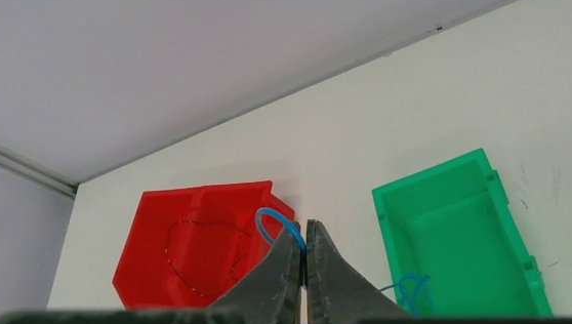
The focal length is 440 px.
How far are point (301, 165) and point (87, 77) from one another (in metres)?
0.373

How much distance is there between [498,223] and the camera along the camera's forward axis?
454mm

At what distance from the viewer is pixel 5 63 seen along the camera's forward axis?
69.7 centimetres

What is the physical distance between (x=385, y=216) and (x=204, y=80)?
0.417 metres

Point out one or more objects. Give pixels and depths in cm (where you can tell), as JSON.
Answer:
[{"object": "green bin", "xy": [457, 235], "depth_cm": 47.1}, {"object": "single blue cable", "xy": [291, 228]}]

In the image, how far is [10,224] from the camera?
849mm

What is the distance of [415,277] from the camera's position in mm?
445

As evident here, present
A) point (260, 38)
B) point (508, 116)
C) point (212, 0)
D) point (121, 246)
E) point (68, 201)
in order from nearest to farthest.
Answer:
point (508, 116)
point (212, 0)
point (260, 38)
point (121, 246)
point (68, 201)

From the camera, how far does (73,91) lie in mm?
749

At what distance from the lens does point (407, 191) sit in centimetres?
45.6

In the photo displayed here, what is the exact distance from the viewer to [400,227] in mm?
473

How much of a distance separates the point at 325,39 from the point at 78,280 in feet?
1.970

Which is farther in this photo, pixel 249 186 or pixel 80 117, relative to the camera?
pixel 80 117

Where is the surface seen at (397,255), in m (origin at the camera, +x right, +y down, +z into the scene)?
(0.107, 0.090, 0.416)

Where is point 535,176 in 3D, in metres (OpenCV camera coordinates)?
(0.267, 0.016, 0.458)

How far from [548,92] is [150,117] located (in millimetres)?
624

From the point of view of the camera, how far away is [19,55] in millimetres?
685

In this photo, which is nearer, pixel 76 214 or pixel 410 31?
pixel 410 31
